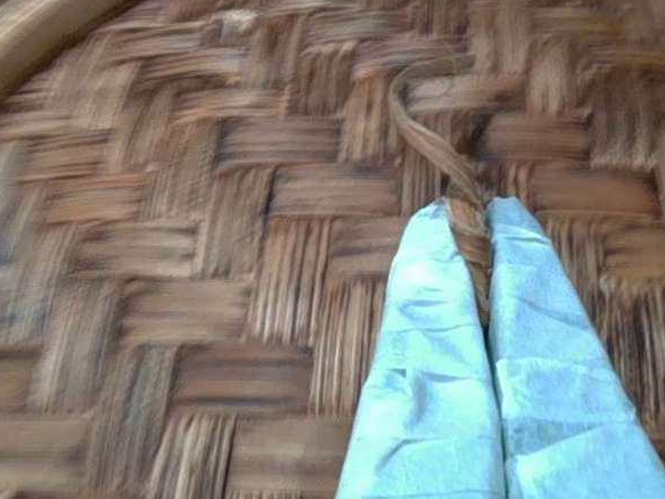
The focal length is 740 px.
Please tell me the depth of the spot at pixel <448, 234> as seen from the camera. 0.13 m
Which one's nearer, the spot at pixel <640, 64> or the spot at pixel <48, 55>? the spot at pixel <640, 64>
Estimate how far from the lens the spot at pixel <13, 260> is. 0.17 m
